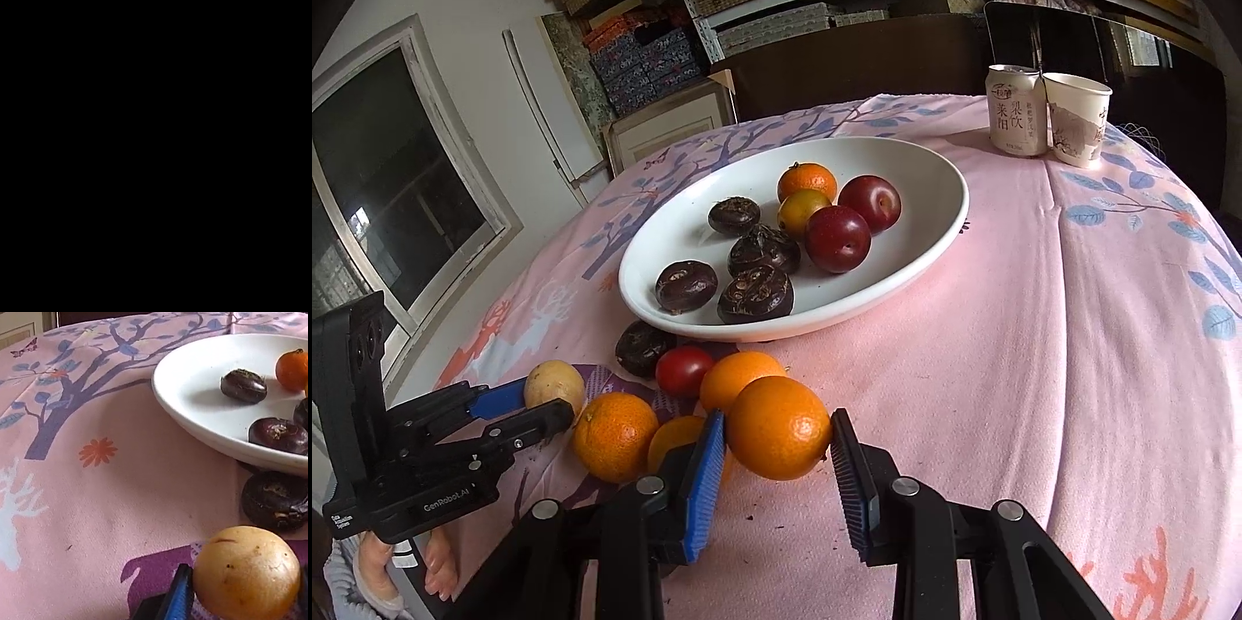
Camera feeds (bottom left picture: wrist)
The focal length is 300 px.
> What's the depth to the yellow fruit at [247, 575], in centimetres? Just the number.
9.5
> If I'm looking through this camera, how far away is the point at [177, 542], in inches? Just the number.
6.6
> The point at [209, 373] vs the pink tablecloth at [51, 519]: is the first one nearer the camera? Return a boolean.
False
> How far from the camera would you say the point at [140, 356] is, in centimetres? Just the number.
39.5
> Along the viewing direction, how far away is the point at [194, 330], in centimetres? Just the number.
45.2
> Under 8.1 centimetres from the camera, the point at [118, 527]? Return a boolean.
False
